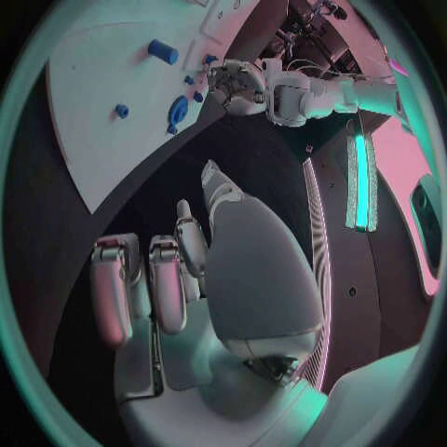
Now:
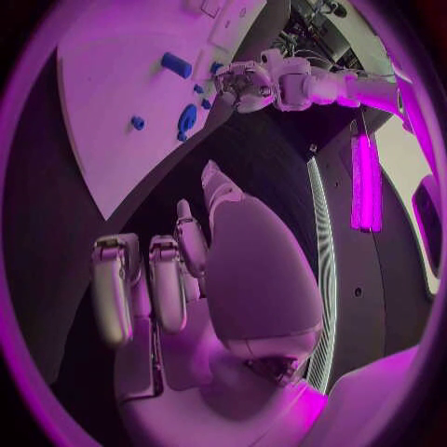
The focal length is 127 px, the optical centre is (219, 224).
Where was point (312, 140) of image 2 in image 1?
[307, 140]
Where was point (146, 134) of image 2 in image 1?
[132, 124]
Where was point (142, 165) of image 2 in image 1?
[130, 157]
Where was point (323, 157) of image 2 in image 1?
[318, 158]
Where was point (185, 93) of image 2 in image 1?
[176, 84]
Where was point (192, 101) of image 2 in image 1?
[183, 92]
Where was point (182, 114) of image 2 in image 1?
[172, 105]
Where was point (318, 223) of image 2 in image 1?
[313, 221]
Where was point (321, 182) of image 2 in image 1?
[316, 182]
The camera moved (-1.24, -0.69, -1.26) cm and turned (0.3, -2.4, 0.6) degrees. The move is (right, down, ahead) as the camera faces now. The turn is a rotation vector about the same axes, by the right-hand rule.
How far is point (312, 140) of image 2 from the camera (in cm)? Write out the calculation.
Match in image 1: (307, 140)
Lens distortion: too large to triangulate
Estimated depth ≈ 223.2 cm
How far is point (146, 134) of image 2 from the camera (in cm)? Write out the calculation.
Match in image 1: (132, 124)
Lens distortion: too large to triangulate
Estimated depth ≈ 17.4 cm
